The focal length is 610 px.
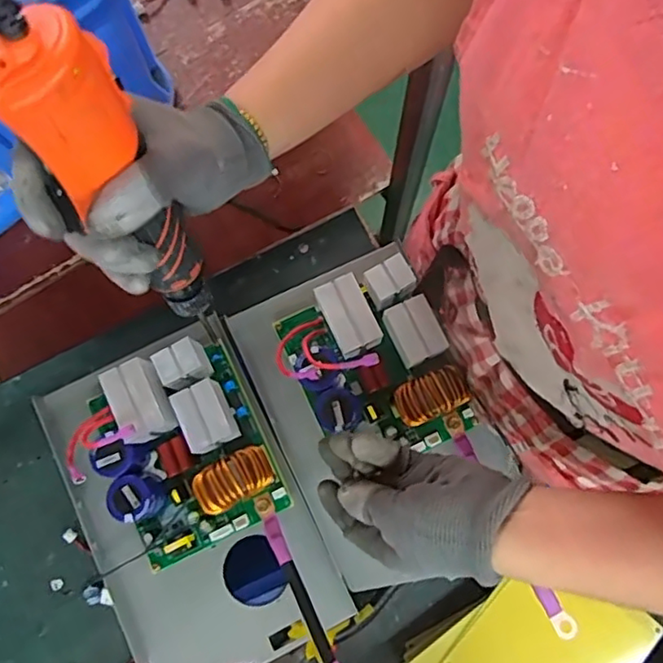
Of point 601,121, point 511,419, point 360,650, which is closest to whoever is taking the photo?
point 601,121

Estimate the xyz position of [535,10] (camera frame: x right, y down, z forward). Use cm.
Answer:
(7.2, -11.4, 21.6)

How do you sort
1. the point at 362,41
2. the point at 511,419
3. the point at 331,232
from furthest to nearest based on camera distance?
the point at 331,232 → the point at 511,419 → the point at 362,41

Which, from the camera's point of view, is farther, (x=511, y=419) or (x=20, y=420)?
(x=20, y=420)

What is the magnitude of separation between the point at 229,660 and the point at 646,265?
1.438 ft

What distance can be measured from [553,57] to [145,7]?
538 millimetres

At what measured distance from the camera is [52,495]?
1.936 ft

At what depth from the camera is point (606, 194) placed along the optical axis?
20.4cm

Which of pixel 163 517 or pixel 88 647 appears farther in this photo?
pixel 88 647

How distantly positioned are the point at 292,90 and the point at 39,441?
1.436 feet

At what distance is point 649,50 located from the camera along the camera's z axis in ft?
0.605

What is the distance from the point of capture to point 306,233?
25.16 inches

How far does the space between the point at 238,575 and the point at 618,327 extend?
460mm

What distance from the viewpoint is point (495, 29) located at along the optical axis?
0.239 metres

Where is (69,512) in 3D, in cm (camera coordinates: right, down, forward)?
(-25.3, 17.5, 58.8)

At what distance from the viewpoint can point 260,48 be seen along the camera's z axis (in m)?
0.614

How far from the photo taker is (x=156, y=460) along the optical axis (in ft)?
1.644

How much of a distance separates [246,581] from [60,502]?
196 millimetres

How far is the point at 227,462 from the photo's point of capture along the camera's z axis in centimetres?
44.9

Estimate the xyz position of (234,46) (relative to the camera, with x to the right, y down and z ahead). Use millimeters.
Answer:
(-97, -285, 609)

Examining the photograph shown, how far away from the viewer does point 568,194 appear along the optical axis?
0.215 m

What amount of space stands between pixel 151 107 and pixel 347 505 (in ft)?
0.862
